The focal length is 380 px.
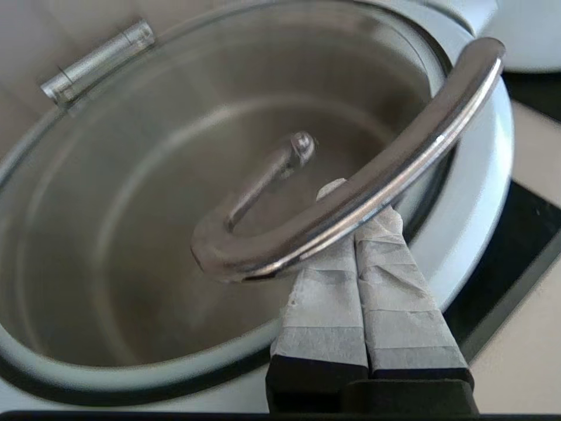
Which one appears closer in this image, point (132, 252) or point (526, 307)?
point (526, 307)

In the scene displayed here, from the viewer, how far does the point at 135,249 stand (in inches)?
14.01

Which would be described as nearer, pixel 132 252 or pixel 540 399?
pixel 540 399

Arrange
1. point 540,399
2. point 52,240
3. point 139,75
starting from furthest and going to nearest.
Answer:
point 139,75 → point 52,240 → point 540,399

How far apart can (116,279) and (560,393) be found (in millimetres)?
349

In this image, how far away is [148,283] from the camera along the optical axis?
13.47 inches

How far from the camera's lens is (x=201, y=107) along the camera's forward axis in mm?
391

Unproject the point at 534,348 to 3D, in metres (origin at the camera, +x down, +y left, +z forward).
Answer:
(0.103, -0.189, 0.262)

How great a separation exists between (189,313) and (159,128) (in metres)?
0.181

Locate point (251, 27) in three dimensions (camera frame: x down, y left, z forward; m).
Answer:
(-0.168, 0.026, 0.354)

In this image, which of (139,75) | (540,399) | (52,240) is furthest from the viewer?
(139,75)

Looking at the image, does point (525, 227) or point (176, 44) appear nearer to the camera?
point (525, 227)

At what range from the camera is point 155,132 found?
0.383 m

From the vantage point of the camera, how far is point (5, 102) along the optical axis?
398 millimetres

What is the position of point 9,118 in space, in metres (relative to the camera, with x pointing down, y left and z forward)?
(-0.092, 0.270, 0.408)

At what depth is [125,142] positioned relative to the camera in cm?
37.0

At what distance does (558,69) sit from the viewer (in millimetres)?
362

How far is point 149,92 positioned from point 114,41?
0.050 metres

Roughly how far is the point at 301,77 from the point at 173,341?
10.25 inches

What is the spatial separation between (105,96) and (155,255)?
0.150 meters

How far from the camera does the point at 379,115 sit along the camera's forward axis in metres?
0.326

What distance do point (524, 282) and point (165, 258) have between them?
0.312 meters

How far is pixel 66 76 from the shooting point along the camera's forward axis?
34.4 cm
